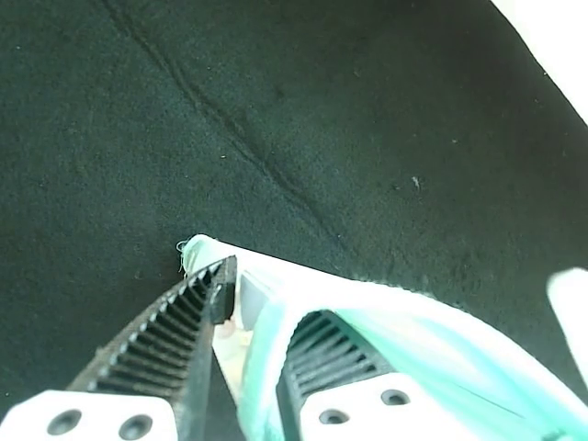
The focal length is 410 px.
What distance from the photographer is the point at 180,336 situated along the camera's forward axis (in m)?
0.101

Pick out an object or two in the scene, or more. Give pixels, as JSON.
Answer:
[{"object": "pouch", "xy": [385, 299]}]

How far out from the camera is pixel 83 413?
0.237 ft

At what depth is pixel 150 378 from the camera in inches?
3.44
